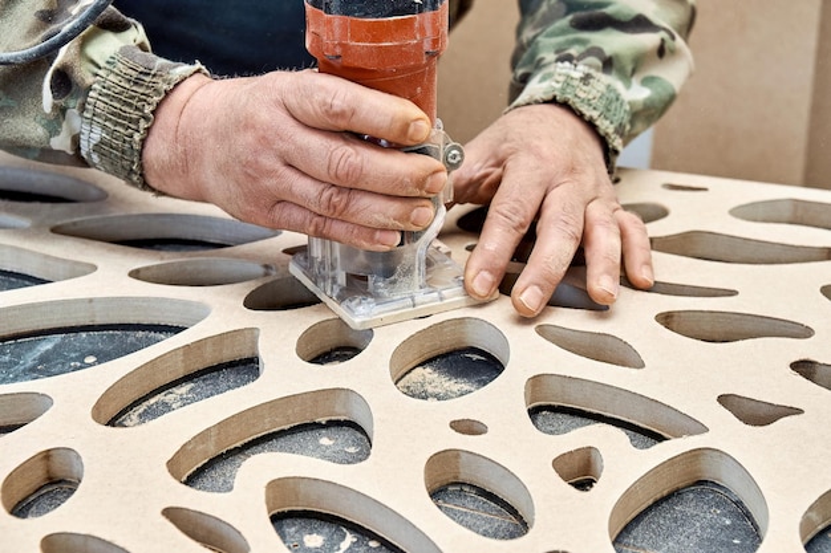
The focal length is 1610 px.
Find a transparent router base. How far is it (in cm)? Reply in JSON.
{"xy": [382, 304], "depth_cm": 87.4}
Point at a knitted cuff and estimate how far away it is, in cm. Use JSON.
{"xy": [126, 110], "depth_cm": 91.9}
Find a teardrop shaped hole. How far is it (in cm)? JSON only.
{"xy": [730, 326], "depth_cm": 89.6}
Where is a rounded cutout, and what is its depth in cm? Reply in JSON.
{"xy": [166, 230], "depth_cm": 102.1}
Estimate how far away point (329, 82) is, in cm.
81.4
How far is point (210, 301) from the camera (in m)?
0.897
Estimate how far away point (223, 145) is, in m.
0.878
